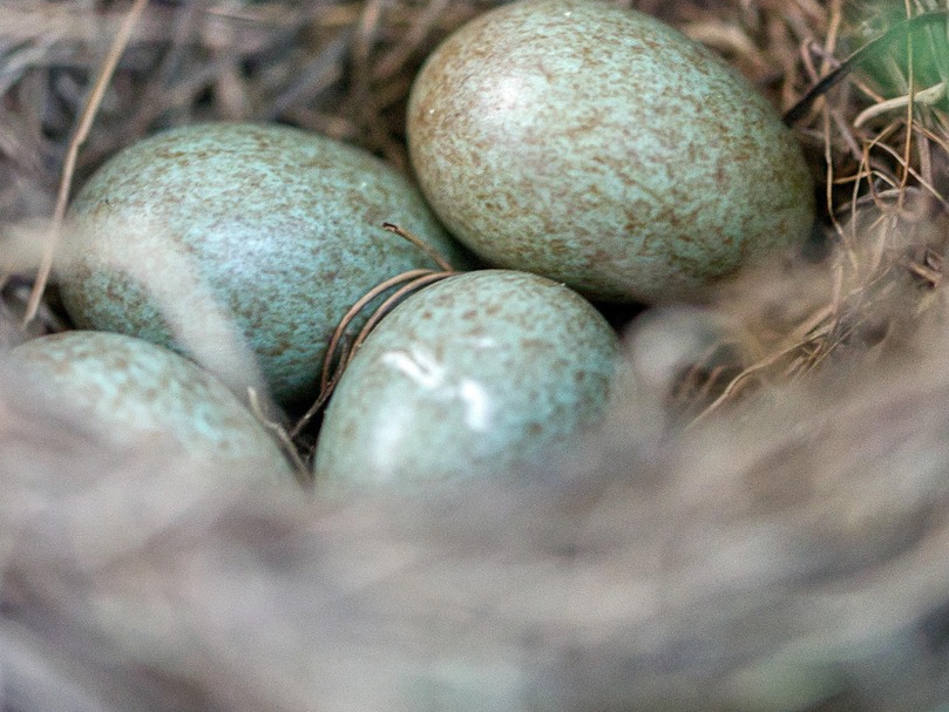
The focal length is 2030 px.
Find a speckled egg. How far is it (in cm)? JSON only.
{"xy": [241, 242], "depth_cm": 14.8}
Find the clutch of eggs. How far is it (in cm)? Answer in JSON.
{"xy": [339, 225], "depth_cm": 15.2}
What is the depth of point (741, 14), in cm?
16.6
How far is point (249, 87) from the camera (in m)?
0.172
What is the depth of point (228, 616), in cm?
9.9
